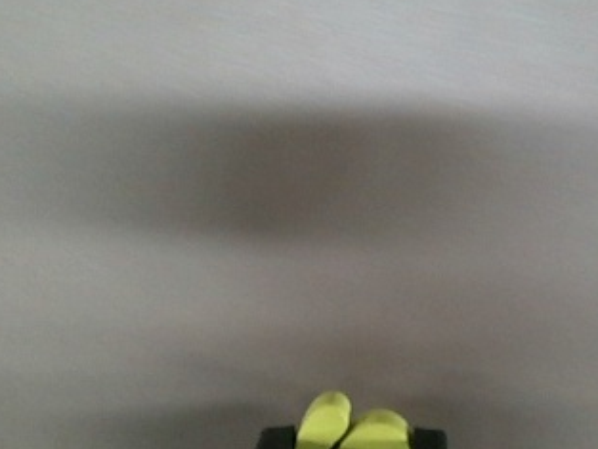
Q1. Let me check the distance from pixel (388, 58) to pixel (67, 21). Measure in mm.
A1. Around 74 mm, point to point.

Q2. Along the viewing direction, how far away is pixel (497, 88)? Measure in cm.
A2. I'd estimate 16.8 cm.

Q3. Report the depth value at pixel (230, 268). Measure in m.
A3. Roughly 0.183 m from the viewpoint.

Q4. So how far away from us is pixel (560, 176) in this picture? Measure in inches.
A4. The depth is 6.7 in.

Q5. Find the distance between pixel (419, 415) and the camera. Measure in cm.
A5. Roughly 18.4 cm from the viewpoint.

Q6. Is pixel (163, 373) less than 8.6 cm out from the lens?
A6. no

